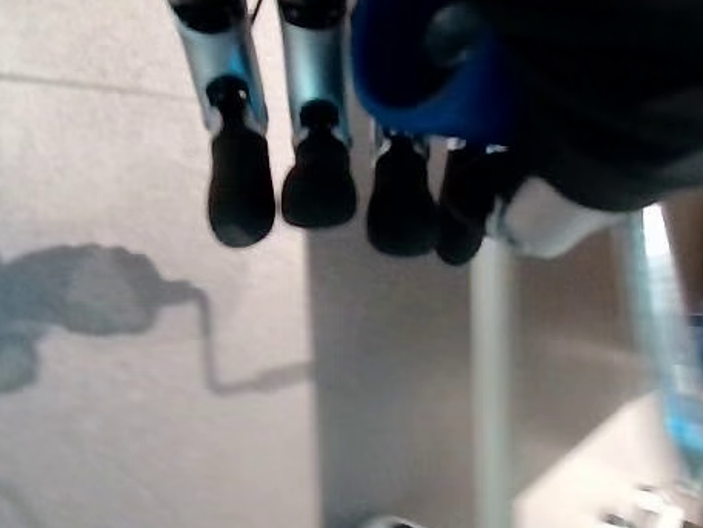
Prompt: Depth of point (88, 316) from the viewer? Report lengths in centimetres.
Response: 36.5

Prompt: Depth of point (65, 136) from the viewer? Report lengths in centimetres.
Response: 35.1

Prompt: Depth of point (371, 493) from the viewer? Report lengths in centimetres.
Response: 53.4

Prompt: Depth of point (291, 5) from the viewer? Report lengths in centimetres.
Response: 11.2

